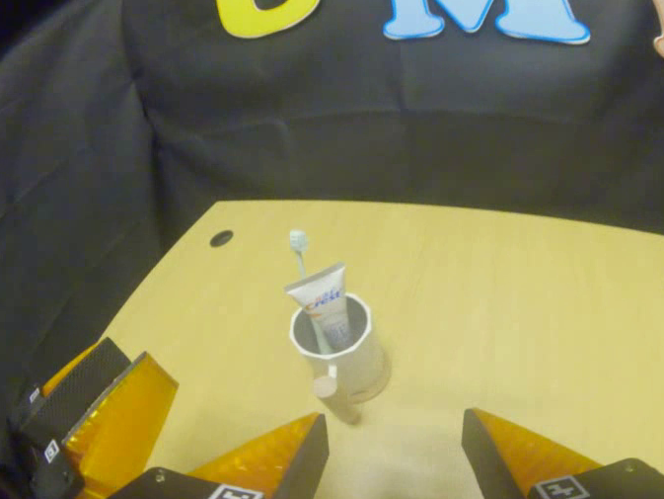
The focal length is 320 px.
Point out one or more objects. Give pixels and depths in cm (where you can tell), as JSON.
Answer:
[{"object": "cup", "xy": [341, 356], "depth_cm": 25.4}, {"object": "toothbrush", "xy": [299, 250]}, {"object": "desktop", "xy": [543, 314], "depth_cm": 32.6}]

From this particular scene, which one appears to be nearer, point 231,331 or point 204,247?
point 231,331

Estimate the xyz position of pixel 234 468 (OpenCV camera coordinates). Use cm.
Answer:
(-4.0, 8.6, 8.5)

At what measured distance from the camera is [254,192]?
896 millimetres

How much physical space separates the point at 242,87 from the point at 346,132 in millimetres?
318

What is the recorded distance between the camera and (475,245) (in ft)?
1.495

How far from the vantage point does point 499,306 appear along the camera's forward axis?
357mm

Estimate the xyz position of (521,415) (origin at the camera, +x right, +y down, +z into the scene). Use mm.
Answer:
(189, 192, 241)

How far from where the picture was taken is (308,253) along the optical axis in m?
0.542

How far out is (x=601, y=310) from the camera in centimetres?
29.6

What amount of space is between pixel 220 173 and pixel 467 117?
2.329 feet

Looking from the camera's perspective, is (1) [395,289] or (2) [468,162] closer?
(1) [395,289]

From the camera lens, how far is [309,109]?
2.131 ft

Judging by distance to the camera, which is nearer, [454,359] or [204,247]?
[454,359]

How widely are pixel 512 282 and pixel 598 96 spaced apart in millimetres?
407

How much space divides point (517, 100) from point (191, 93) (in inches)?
32.43

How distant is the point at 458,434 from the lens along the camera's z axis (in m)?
0.251

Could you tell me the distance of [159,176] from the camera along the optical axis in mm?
990
